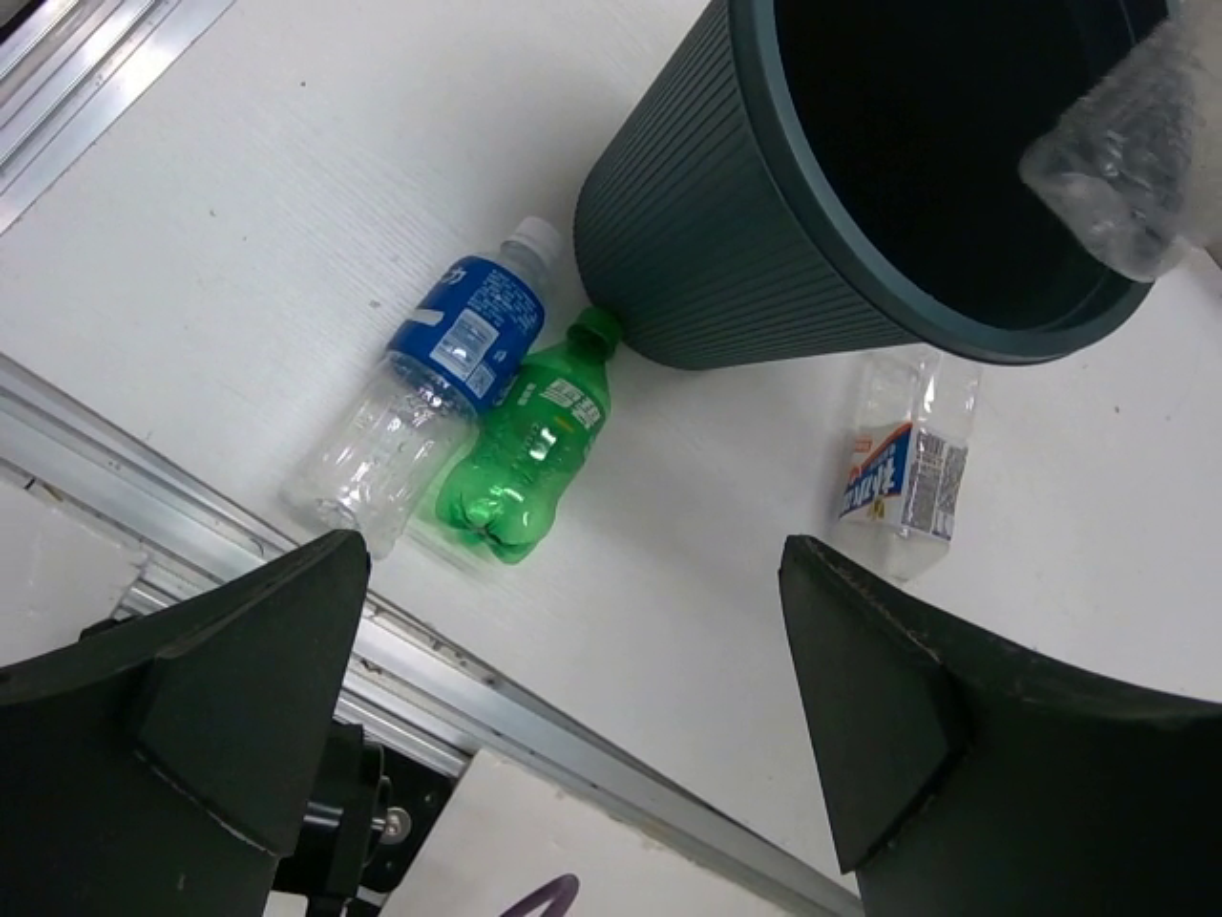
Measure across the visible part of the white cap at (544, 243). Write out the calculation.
True span ~ 2.9 cm
Edge pixels: (519, 224), (560, 255)
Span in pixels = sqrt((560 - 519)**2 + (255 - 224)**2) = 51 px
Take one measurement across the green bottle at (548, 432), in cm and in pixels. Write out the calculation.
True span ~ 5.2 cm
Edge pixels: (503, 404), (584, 455)
Span in pixels = sqrt((584 - 503)**2 + (455 - 404)**2) = 96 px
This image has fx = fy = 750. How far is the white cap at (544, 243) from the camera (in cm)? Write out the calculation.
Distance = focal length * true span / span in pixels = 750 * 2.9 / 51 = 42.6 cm
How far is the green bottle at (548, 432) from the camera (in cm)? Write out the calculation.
Distance = focal length * true span / span in pixels = 750 * 5.2 / 96 = 40.6 cm
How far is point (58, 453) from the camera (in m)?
0.370
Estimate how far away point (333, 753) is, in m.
0.295
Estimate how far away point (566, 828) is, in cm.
45.5
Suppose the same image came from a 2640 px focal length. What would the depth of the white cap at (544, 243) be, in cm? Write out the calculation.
Distance = focal length * true span / span in pixels = 2640 * 2.9 / 51 = 150.1 cm
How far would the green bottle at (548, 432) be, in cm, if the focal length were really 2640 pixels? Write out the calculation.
Distance = focal length * true span / span in pixels = 2640 * 5.2 / 96 = 143.0 cm
